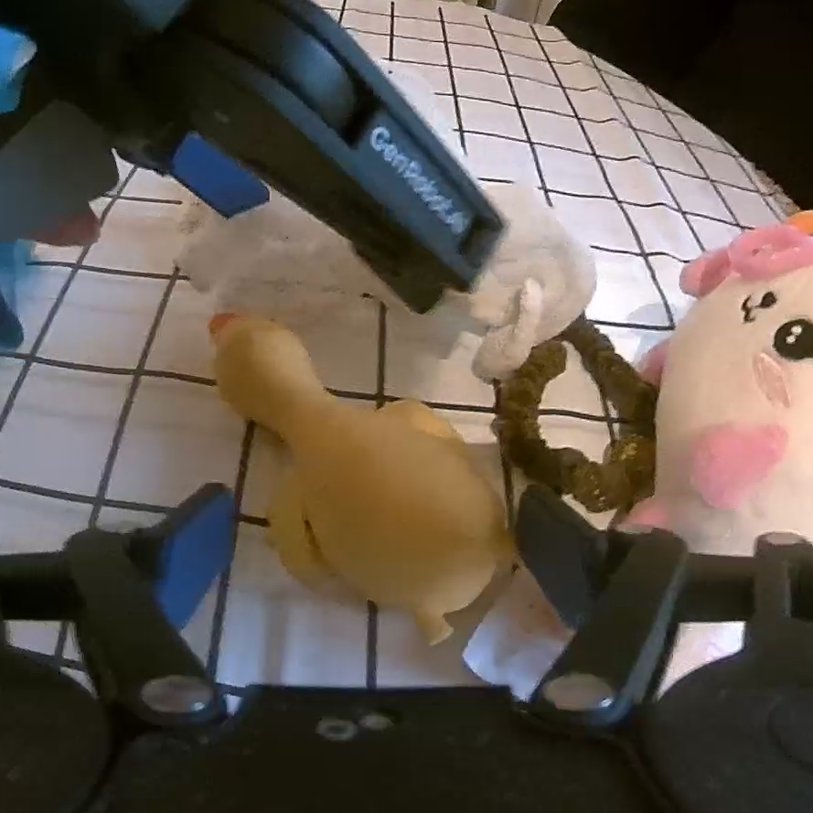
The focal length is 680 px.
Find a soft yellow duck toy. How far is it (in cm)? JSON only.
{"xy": [382, 509], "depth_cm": 15.2}
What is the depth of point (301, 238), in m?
0.21
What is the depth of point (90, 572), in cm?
7.9
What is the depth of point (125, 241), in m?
0.24
